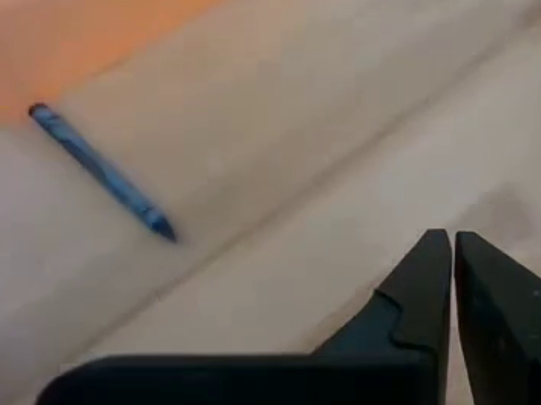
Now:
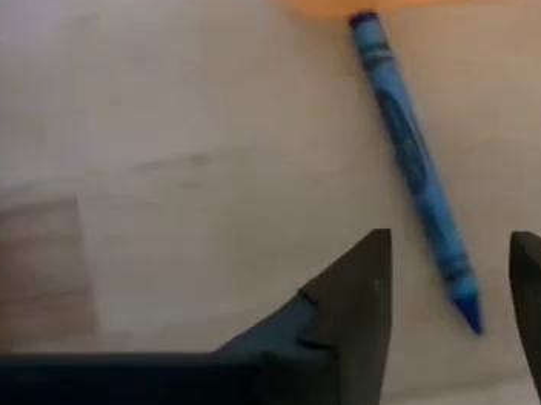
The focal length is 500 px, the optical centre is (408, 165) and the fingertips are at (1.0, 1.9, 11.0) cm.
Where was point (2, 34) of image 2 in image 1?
out of view
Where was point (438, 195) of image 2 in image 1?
[115, 176]
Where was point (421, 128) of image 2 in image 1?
[96, 148]
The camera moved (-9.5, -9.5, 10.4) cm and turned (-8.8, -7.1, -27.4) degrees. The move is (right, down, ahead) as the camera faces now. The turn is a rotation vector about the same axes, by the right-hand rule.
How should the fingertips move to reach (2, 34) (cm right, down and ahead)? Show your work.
Same point in image 1: out of view, so can't triangulate
Depth by eye ≈ 13.4 cm
Right of the camera ≈ -11.1 cm
Down from the camera ≈ -3.6 cm
Offset = (right, down, depth) - fingertips = (-11.1, -3.6, 13.4) - (1.0, 1.9, 11.0) = (-12.1, -5.5, 2.4) cm
Between the fingers? no
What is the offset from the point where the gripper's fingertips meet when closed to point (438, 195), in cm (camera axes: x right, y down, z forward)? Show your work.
Same point in image 1: (115, 176)
Lens distortion: small
Without the rotation = (115, 176) rotated by (8.8, 7.1, 27.4) degrees = (228, -15)
Parallax in x = 228 - 438 = -210 px
Pixels from centre = 228 - 408 = -180 px
Depth = (focal length * move right - pixels from centre * move ahead) / parallax = (500 * (-9.5) - (-180) * 10.4) / (-210) = (-4750 - (-1872)) / (-210) = -2878 / (-210) = 13.7 cm
Right of the camera = (x - centre x) * depth / focal length = (438 - 408) * 13.7 / 500 = 0.8 cm
Down from the camera = (y - centre y) * depth / focal length = (195 - 165) * 13.7 / 500 = 0.8 cm
Offset = (right, down, depth) - fingertips = (0.8, 0.8, 13.7) - (1.0, 1.9, 11.0) = (-0.2, -1.1, 2.7) cm
Between the fingers? no
